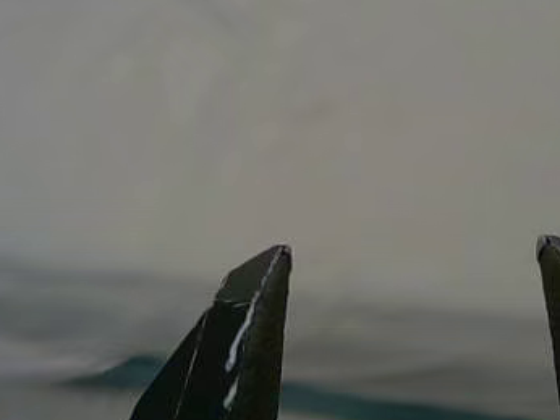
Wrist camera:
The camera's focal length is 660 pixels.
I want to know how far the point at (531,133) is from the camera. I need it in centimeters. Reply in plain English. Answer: The point at (531,133) sits 38.4 centimeters from the camera.
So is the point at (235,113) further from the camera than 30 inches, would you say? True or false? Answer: False.
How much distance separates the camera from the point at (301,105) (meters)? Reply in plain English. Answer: The distance between the lens and the point at (301,105) is 0.441 meters.
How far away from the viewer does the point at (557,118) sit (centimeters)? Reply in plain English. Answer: Measured from the camera, the point at (557,118) is 38.3 centimeters away.
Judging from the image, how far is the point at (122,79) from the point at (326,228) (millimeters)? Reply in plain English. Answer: The straight-line distance between the point at (122,79) and the point at (326,228) is 205 millimeters.
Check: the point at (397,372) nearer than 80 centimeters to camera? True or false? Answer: True.
